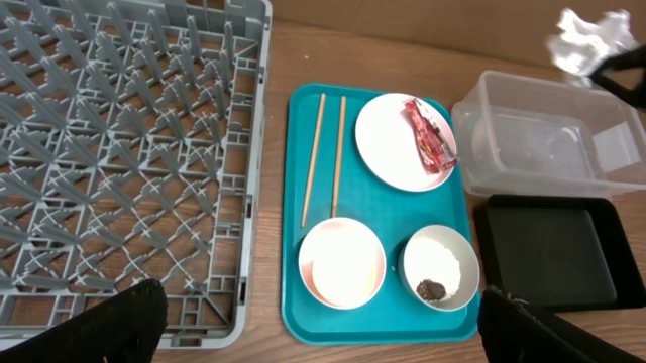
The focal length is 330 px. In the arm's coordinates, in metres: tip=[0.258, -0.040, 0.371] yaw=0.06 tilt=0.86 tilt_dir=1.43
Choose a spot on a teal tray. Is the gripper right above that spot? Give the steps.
Teal tray: at (394, 319)
Spot straight below the gripper: (256, 308)
Error right in the picture ≈ 0.196 m
Error up in the picture ≈ -0.012 m
Picture right, in the arm's axes = (cos(yaw), sin(yaw)) = (cos(0.06), sin(0.06)) = (0.998, 0.060)
Picture up, in the arm's axes = (-sin(yaw), cos(yaw)) = (-0.060, 0.998)
Move = error right × picture right + error up × picture up = 0.196 × (0.998, 0.060) + (-0.012) × (-0.060, 0.998) = (0.196, 0.000) m
Goal = tip + move = (0.258, -0.040) + (0.196, 0.000) = (0.454, -0.040) m
Distance to move = √(0.196² + 0.000²) = 0.196 m
Lined up (within 0.02 m)? 0.196 ≥ 0.02, so no
